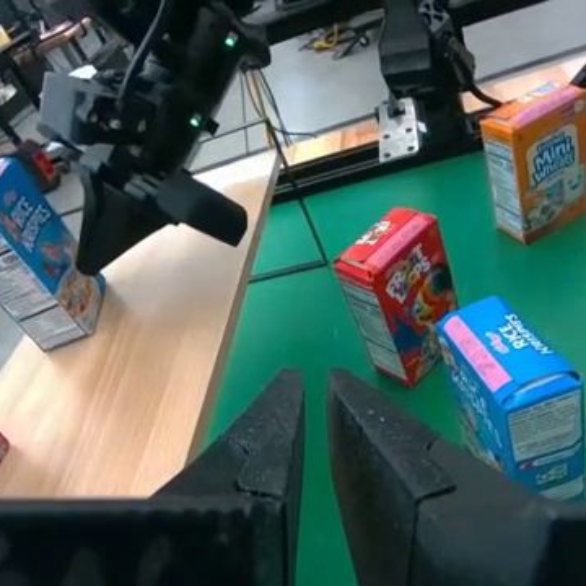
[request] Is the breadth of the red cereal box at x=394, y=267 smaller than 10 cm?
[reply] yes
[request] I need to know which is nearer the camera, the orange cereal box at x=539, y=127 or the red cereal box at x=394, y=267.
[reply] the red cereal box
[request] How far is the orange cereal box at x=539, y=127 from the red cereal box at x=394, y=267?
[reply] 19 cm
